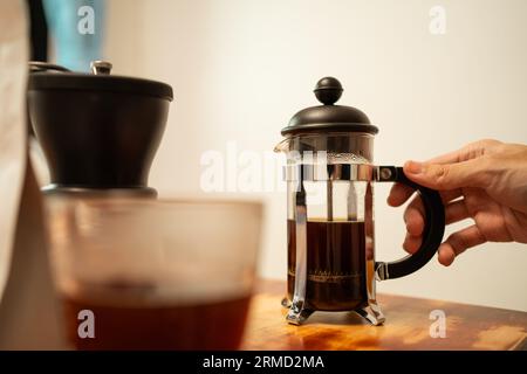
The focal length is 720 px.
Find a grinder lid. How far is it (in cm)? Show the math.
Pixel: (93, 81)
Edge pixels: (29, 74), (171, 89)
Apparent span = sqrt((171 - 29)^2 + (89 - 74)^2) = 143 px
True span ≈ 9.5 cm
Depth = focal length * true span / apparent span = 720 * 9.5 / 143 = 47.8 cm
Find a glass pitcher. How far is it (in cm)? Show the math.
Pixel: (341, 210)
Edge pixels: (327, 77), (350, 309)
Apparent span = sqrt((350 - 327)^2 + (309 - 77)^2) = 233 px
True span ≈ 17.8 cm
Depth = focal length * true span / apparent span = 720 * 17.8 / 233 = 55.0 cm
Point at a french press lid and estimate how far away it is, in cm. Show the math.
Pixel: (329, 113)
Edge pixels: (293, 116), (364, 113)
Apparent span = sqrt((364 - 293)^2 + (116 - 113)^2) = 71 px
True span ≈ 5.4 cm
Depth = focal length * true span / apparent span = 720 * 5.4 / 71 = 54.8 cm
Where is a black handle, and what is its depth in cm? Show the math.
Pixel: (428, 231)
Edge pixels: (411, 272), (417, 185)
Apparent span = sqrt((417 - 411)^2 + (272 - 185)^2) = 87 px
True span ≈ 6.7 cm
Depth = focal length * true span / apparent span = 720 * 6.7 / 87 = 55.4 cm
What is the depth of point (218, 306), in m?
0.386
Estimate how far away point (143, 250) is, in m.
0.375
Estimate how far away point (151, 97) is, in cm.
50.1
